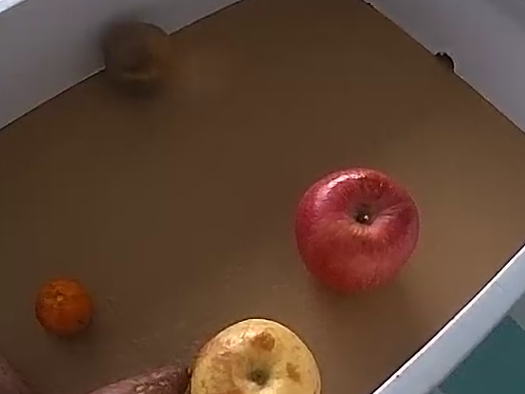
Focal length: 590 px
If a cover slid in from the right edge of the image, would the red apple be hidden after or before the brownish fruit near [137, 54]?
before

If you cut out the brownish fruit near [137, 54] and the red apple and pasted them in a row reversing their left-to-right order, which would be leftmost, the brownish fruit near [137, 54] or the red apple?
the red apple

